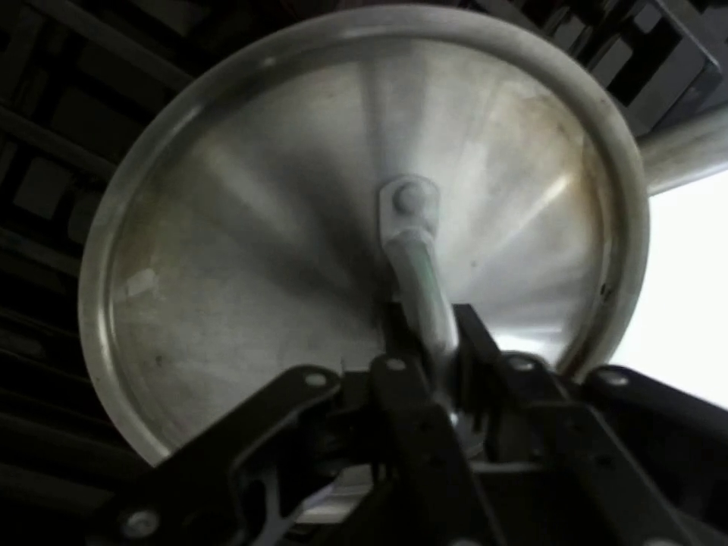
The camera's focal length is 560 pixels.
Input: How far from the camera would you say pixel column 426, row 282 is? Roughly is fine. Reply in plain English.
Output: Roughly 0.15 meters from the viewpoint.
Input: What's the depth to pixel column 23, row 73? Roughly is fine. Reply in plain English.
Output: Estimated at 0.22 meters.
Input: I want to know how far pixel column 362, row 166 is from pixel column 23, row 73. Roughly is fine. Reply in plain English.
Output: Around 0.16 meters.
